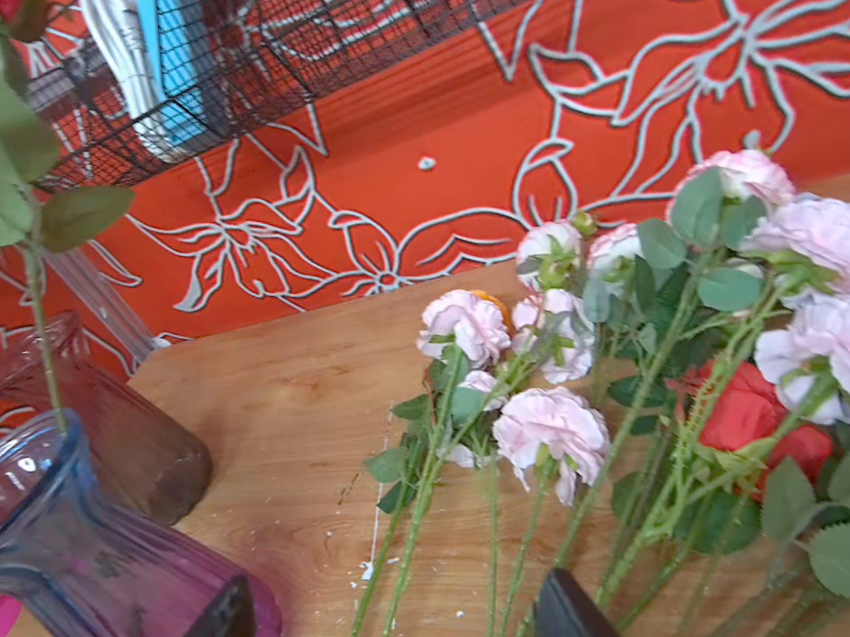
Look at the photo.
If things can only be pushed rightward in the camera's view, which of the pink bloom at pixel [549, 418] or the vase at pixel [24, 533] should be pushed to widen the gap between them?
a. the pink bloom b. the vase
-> a
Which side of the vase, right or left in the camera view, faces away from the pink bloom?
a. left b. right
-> a
